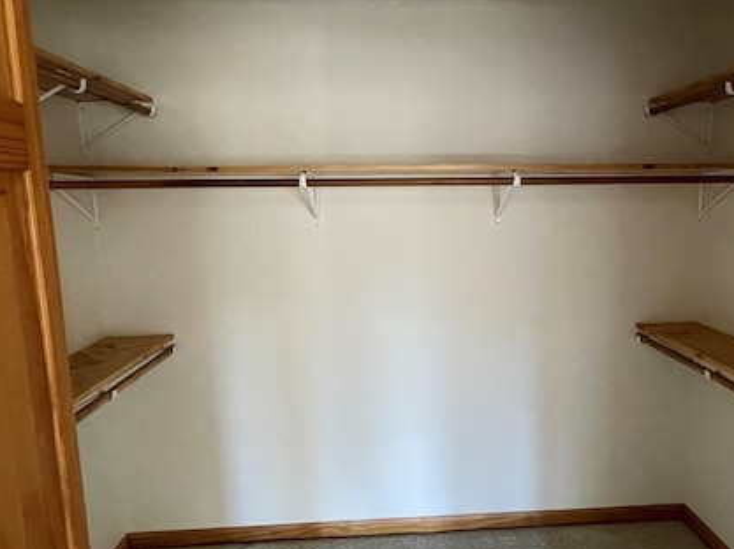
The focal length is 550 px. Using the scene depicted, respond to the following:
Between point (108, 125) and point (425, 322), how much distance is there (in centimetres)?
152

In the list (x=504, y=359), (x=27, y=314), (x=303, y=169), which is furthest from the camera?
(x=504, y=359)

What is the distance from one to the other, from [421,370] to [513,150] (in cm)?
103

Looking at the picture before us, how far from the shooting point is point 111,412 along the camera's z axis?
8.00 feet

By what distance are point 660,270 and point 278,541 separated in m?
2.09

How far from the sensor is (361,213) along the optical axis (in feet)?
7.60

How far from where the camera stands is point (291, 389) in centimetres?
245

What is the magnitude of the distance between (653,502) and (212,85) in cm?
271

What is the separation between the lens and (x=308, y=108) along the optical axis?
7.46ft

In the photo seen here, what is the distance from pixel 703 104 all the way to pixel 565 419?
1.50 metres

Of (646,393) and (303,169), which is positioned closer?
(303,169)

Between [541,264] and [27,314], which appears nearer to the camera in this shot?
[27,314]

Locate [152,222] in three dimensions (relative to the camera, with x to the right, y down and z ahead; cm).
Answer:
(-87, -21, 234)

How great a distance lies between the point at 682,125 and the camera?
7.33 ft

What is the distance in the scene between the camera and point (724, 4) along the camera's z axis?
2.09 m

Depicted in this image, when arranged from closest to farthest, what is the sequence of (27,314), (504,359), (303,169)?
(27,314)
(303,169)
(504,359)

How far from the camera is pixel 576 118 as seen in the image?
2.26 metres

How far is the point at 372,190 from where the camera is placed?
7.54ft

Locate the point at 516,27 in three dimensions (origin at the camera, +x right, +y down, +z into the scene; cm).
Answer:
(62, -102, 220)

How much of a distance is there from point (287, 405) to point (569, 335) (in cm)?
128

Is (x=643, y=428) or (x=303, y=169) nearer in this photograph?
(x=303, y=169)

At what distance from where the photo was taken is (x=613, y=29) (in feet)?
7.21

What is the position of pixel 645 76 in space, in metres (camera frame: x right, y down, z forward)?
(1.18, -0.84, 2.23)
